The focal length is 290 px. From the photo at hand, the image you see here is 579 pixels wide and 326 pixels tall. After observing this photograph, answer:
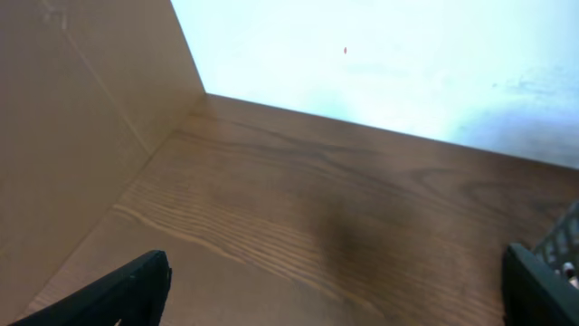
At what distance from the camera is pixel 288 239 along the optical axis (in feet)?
1.58

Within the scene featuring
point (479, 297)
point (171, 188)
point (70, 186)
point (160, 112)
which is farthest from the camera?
point (160, 112)

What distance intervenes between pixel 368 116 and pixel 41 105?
0.55 metres

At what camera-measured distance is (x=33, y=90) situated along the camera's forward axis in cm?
39.2

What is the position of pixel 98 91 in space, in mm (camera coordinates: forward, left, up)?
(477, 317, 117)

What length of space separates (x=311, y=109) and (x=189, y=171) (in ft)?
0.96

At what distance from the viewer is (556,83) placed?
427 millimetres

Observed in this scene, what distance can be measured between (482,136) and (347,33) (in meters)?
0.31

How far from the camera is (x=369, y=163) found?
0.56 metres

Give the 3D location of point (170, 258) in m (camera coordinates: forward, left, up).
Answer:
(0.480, 0.199, -0.156)

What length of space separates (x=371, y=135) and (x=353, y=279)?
29.6 centimetres

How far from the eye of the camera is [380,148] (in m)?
0.58

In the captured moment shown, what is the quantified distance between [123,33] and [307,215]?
1.445 feet

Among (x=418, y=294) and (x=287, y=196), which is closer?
(x=418, y=294)

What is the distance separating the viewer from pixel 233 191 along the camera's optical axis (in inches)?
21.71

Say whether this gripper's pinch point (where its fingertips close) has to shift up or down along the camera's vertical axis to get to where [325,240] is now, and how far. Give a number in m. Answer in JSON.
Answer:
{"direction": "down", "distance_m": 0.091}

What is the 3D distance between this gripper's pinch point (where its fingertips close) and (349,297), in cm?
37.1

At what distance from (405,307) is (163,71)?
604 millimetres

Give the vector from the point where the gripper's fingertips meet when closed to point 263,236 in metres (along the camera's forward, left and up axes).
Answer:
(0.395, 0.045, -0.088)

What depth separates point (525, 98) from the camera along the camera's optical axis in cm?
45.9

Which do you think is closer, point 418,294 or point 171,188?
point 418,294

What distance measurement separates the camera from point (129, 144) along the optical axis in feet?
1.84

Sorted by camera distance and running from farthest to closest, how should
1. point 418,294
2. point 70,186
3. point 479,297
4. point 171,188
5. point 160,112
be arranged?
1. point 160,112
2. point 171,188
3. point 70,186
4. point 418,294
5. point 479,297

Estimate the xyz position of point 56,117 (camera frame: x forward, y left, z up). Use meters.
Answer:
(0.426, 0.345, 0.068)

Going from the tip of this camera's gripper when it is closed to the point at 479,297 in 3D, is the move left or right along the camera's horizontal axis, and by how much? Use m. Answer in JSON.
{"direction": "right", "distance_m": 0.047}

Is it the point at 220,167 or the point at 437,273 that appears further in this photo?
the point at 220,167

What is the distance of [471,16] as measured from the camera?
40.3cm
